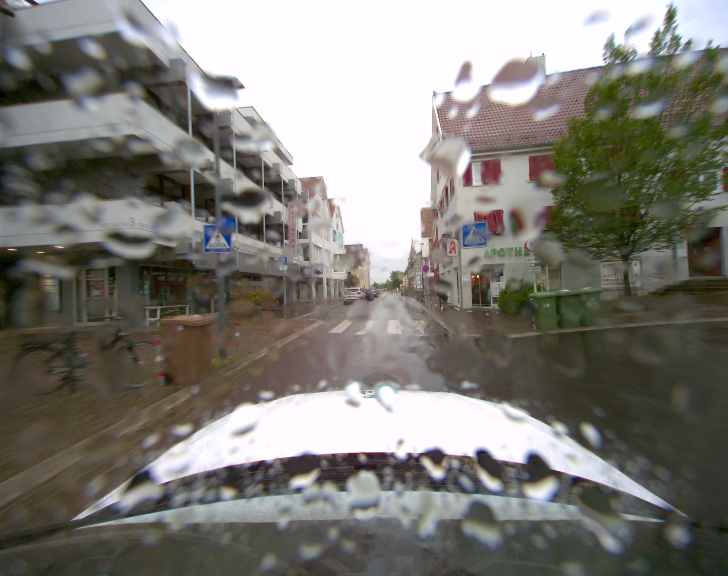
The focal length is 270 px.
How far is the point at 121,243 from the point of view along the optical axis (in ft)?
31.7

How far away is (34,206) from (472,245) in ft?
57.2

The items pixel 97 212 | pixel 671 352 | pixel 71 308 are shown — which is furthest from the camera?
pixel 71 308

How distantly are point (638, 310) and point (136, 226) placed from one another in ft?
57.8

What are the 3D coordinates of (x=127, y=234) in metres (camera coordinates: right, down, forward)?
(-8.13, -1.73, 9.18)

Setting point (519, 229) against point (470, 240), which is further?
point (519, 229)

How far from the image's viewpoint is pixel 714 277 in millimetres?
12482

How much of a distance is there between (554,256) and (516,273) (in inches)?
75.3

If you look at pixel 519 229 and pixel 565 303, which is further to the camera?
pixel 519 229

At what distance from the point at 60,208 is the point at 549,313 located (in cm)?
1632

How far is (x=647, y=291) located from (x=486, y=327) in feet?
32.9

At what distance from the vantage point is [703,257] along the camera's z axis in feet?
43.8

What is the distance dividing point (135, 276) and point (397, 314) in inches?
475

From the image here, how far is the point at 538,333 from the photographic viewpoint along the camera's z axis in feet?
25.2

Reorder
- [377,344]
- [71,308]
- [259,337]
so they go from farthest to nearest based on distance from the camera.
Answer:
[71,308], [259,337], [377,344]

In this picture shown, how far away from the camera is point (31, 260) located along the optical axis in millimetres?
11288

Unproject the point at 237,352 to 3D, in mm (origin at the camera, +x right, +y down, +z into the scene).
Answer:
(-2965, 1477, 6149)

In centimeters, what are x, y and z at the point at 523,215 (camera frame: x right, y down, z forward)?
(781, -350, 1373)

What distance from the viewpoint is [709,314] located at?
7269 mm

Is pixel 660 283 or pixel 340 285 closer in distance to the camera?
pixel 660 283

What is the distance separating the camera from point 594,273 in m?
13.2

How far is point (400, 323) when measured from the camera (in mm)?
11593

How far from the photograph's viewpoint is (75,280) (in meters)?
11.1
